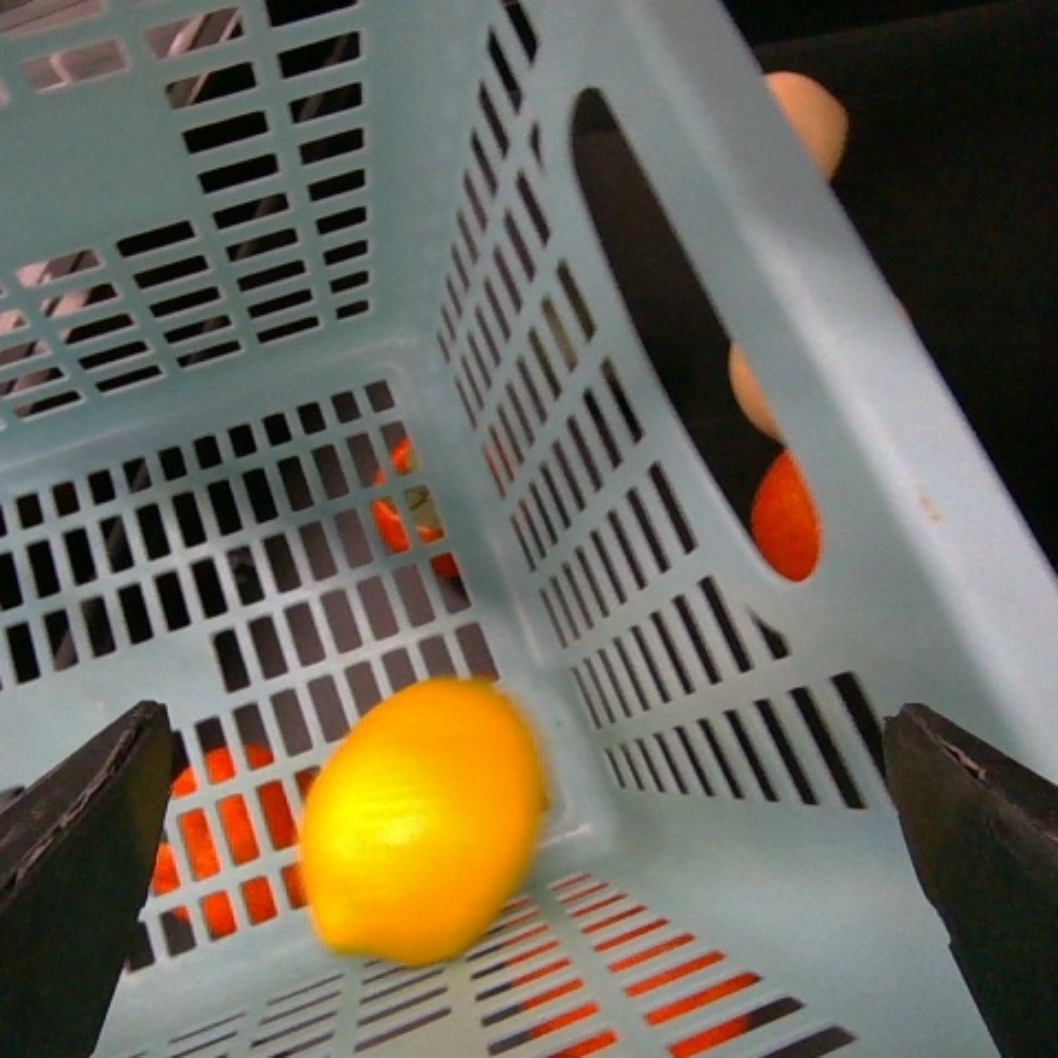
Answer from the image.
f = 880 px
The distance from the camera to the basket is 12.0 in.
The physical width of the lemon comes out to 2.7 in.
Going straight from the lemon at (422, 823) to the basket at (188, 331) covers 7.3 in.
